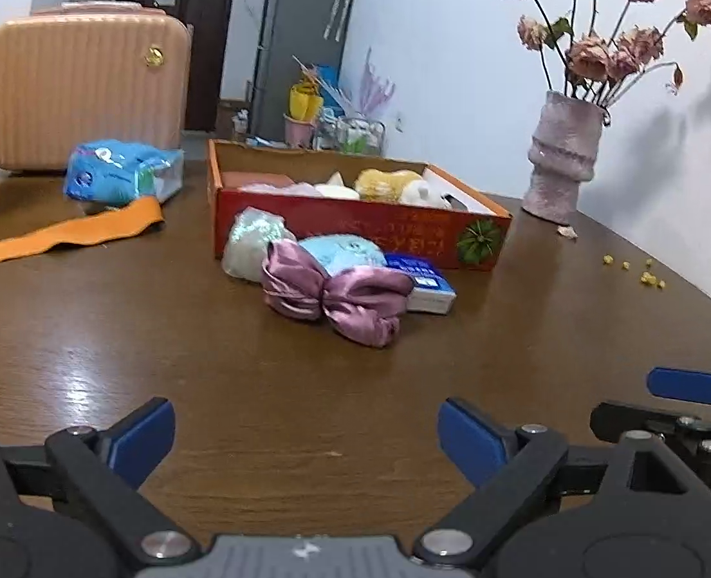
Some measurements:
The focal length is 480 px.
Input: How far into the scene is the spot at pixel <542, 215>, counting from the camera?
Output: 85.0 centimeters
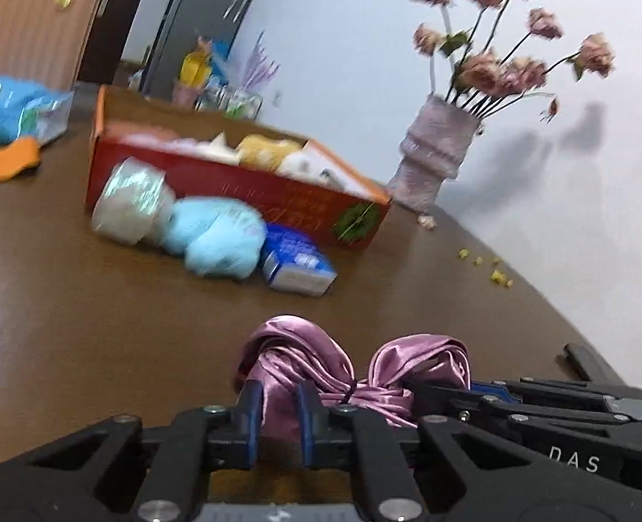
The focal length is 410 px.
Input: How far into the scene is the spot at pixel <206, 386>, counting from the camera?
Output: 21.7 centimeters
